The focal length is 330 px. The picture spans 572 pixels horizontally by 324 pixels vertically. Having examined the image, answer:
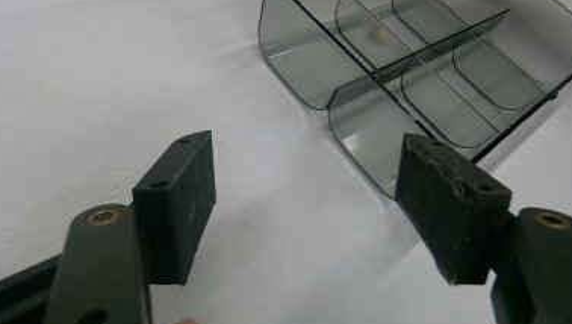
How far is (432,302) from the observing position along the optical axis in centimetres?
13.8

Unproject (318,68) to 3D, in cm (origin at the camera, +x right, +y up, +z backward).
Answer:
(1.5, 4.4, -15.4)

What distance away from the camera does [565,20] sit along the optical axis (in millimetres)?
213

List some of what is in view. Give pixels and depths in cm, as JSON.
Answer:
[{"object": "box", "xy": [421, 67], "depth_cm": 20.5}]

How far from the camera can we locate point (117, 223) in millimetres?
71

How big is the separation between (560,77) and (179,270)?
0.277m

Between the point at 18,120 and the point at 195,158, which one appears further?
the point at 18,120

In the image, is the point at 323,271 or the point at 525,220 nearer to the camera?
the point at 525,220

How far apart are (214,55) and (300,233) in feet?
0.355

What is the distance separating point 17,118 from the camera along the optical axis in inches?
5.39

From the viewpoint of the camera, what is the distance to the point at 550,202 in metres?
0.186

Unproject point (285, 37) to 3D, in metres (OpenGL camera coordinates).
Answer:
(0.000, 0.062, -0.163)

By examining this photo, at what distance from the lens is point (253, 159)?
153 mm

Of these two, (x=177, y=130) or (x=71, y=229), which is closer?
(x=71, y=229)

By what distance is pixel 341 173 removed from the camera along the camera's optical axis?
0.527 feet

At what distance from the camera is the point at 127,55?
0.167 m

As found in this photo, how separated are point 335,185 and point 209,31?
0.377 feet

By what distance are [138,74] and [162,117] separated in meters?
0.029
